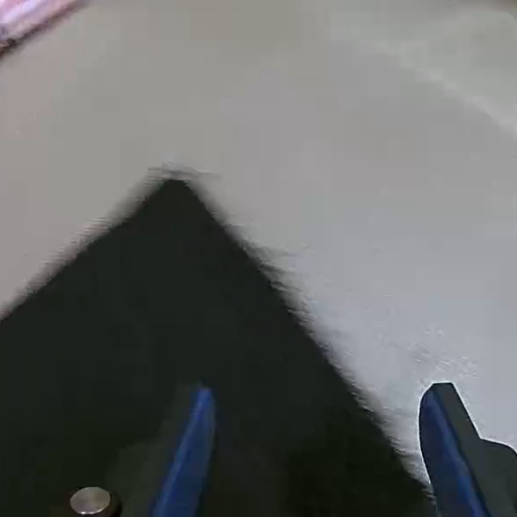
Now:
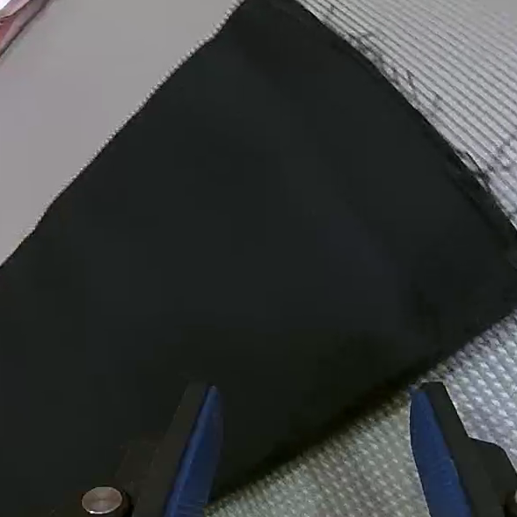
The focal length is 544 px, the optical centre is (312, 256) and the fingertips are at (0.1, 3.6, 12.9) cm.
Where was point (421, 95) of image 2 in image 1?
[316, 322]
